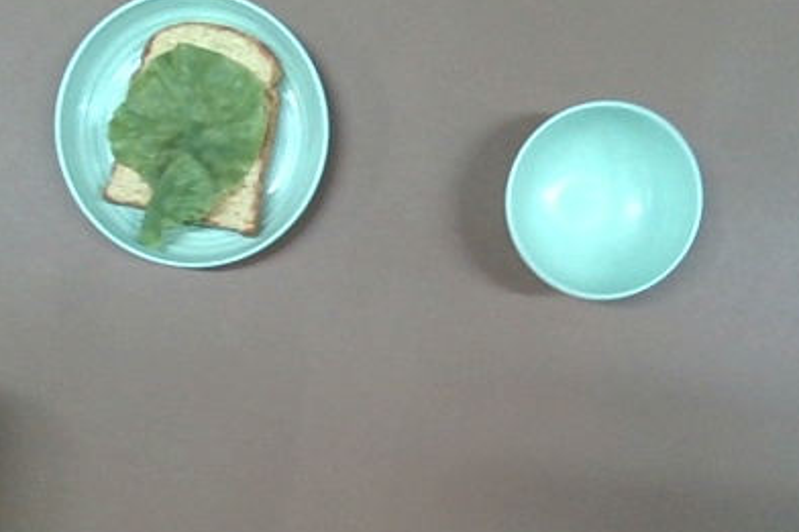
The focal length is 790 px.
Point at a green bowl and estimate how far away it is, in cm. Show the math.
Location: (606, 186)
Opposite edges: (506, 200), (702, 200)
Size in the image = 702 - 506 = 196 px
Real size ≈ 13.4 cm
Distance from the camera = focal length × real size / size in the image = 790 × 13.4 / 196 = 54.0 cm
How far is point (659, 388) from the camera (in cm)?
60.8
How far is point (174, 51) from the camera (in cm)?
55.9
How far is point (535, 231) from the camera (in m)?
0.577
